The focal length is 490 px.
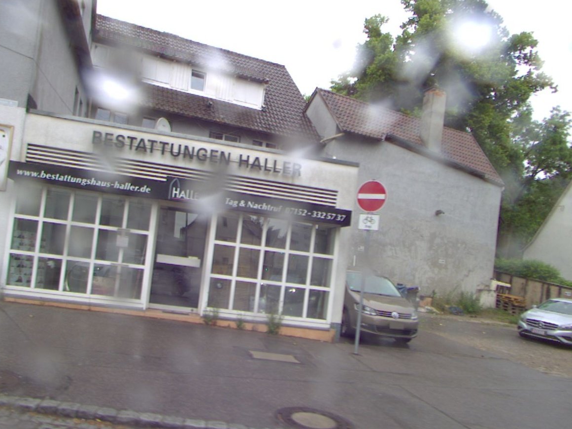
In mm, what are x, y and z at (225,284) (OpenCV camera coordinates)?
(-1339, 1495, 10535)

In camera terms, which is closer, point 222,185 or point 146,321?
point 146,321

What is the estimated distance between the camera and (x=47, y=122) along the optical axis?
31.7 ft

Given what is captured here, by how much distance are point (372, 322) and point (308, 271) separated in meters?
2.14

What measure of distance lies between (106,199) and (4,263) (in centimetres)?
233

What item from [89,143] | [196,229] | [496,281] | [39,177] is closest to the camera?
[39,177]

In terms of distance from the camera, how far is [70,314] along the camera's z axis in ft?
28.5

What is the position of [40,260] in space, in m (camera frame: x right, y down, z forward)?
(-4.91, 0.88, 9.34)

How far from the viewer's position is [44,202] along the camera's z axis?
910 cm

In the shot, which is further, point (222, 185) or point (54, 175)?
point (222, 185)

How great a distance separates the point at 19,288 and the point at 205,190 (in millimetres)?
4005

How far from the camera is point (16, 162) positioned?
30.8ft

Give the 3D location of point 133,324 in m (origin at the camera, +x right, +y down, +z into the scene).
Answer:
(-2.85, 1.98, 8.77)

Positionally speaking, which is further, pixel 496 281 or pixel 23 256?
pixel 496 281

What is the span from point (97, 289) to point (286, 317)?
3944 millimetres

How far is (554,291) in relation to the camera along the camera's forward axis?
23.1 meters

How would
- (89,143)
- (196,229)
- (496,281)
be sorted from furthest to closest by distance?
(496,281), (196,229), (89,143)

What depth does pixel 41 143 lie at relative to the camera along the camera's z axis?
377 inches

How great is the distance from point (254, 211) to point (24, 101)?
199 inches

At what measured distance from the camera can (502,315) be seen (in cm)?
2318

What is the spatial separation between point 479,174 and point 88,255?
20.1 meters

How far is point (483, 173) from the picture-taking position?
24.3 meters

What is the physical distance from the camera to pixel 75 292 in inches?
384
